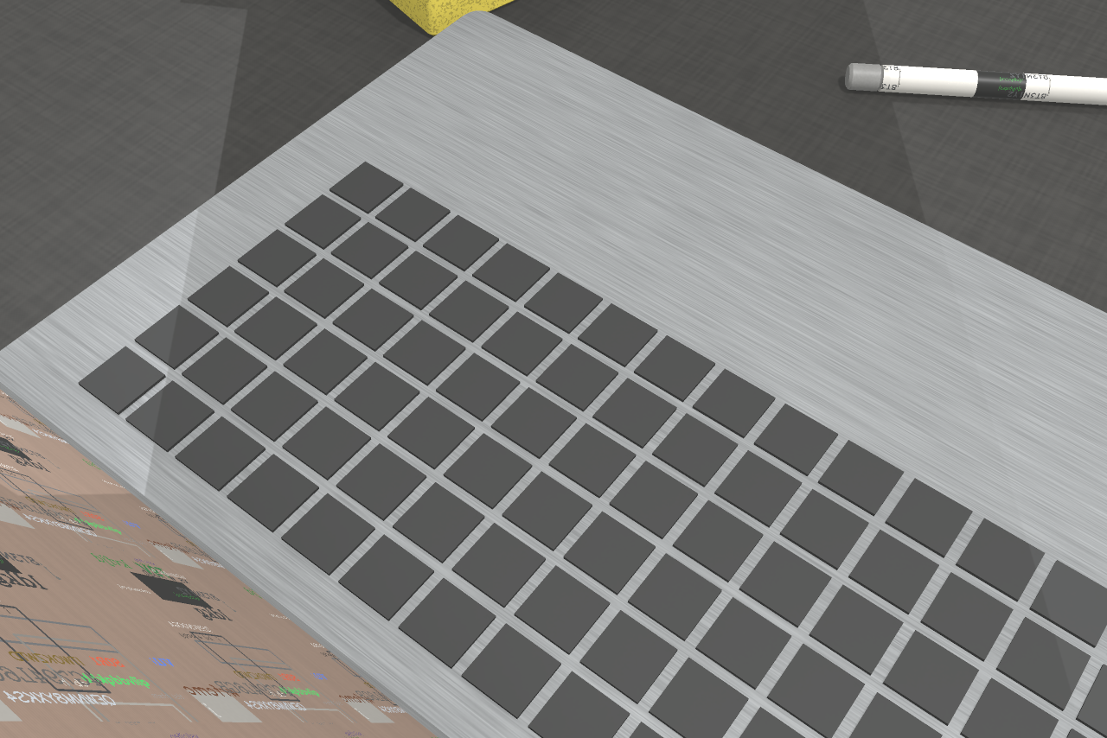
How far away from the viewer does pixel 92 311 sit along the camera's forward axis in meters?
0.322

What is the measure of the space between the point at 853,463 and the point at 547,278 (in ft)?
0.331

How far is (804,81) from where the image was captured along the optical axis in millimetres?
411

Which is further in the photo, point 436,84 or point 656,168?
point 436,84

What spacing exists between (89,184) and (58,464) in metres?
0.146

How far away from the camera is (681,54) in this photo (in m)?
0.418

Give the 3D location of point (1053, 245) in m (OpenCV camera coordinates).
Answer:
(0.158, -0.039, 0.363)

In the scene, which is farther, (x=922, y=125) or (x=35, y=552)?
(x=922, y=125)

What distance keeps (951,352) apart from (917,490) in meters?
0.050

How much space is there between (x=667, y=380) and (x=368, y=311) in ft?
0.281

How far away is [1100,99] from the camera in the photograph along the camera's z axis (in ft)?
1.314

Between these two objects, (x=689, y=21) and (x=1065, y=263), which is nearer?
(x=1065, y=263)

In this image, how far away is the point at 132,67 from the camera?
1.337 feet

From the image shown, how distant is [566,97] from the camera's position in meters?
0.384

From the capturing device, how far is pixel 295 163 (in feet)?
1.185

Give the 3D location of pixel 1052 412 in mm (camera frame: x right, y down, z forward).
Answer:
(133, 12, 308)

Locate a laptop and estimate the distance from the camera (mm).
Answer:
[552, 445], 298 mm

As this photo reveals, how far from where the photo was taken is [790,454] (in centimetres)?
29.6
